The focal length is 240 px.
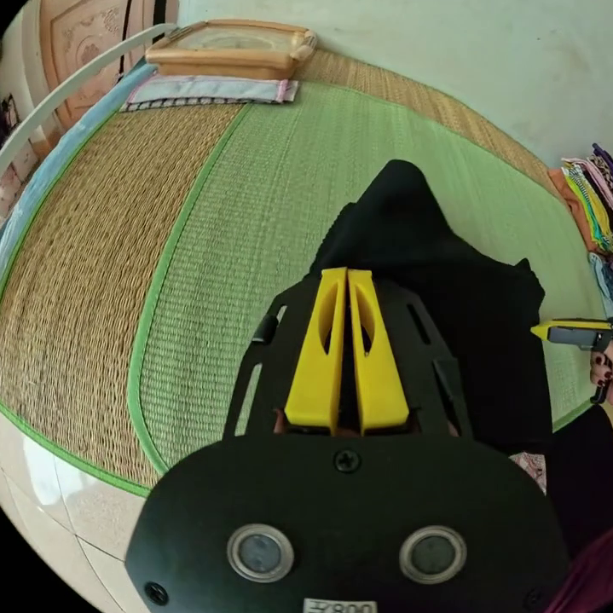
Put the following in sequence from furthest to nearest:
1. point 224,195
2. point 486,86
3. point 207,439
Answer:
1. point 486,86
2. point 224,195
3. point 207,439

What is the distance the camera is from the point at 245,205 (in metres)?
0.431

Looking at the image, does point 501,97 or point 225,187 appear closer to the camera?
point 225,187

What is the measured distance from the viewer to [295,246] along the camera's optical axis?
0.422 meters

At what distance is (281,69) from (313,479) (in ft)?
2.989

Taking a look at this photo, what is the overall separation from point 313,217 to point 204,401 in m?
0.370

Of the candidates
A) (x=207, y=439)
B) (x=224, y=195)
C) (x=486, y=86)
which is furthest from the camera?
(x=486, y=86)

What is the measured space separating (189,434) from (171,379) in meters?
0.081

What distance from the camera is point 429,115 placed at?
681 millimetres

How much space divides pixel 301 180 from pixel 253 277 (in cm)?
24.6

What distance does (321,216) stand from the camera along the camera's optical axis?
1.484 ft

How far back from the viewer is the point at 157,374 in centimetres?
31.7

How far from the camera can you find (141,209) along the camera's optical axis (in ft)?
1.280

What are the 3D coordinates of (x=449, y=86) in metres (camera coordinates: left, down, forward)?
(-0.704, -1.151, 0.755)

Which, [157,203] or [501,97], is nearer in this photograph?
[157,203]

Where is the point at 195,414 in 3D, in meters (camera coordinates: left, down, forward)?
(0.162, 0.154, 0.311)

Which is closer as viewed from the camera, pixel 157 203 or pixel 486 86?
pixel 157 203

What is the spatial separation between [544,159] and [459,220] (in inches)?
59.82

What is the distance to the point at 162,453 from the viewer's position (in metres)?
0.280

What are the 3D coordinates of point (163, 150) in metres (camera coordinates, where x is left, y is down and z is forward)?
(0.353, -0.345, 0.438)

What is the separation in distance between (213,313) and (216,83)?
2.246 feet

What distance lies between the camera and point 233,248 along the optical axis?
0.401 m

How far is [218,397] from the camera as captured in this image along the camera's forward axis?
32.6 cm
